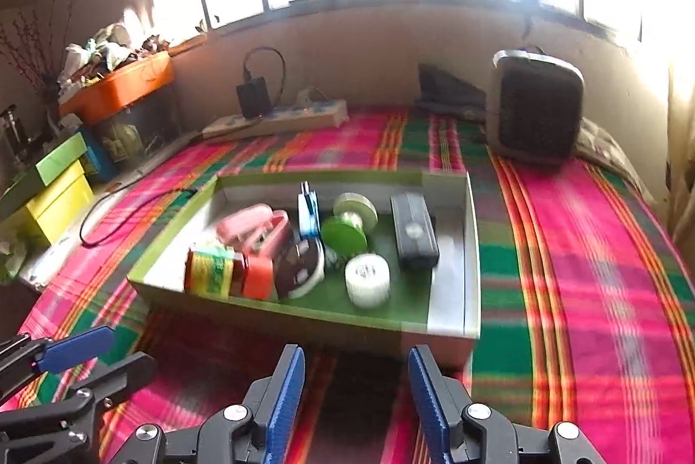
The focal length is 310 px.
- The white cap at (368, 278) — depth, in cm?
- 18.3 centimeters
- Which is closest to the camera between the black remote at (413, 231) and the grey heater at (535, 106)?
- the black remote
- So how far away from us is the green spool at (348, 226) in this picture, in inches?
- 8.0 inches
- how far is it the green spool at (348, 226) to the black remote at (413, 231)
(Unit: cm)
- 4.3 centimeters
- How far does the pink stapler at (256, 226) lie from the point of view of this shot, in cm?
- 23.0 centimeters
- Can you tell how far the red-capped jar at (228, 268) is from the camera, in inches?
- 6.9 inches
